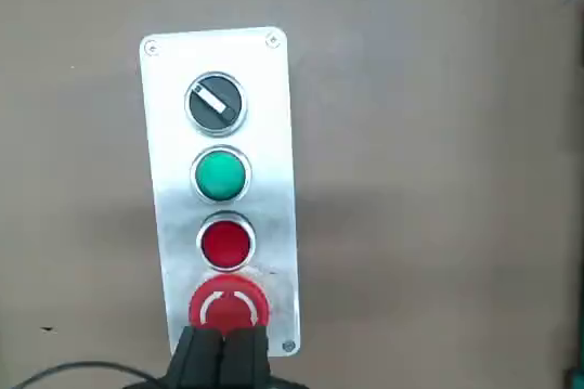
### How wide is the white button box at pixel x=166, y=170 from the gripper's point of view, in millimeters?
It measures about 70 millimeters.

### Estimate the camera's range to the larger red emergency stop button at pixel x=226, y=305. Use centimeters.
Its depth is about 19.9 centimeters.

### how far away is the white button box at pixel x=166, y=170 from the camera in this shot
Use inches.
It's about 8.1 inches away.

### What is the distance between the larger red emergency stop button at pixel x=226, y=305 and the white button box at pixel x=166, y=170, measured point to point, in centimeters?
About 7.1 centimeters apart.

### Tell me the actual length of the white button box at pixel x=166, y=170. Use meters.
I make the white button box at pixel x=166, y=170 about 0.127 meters.

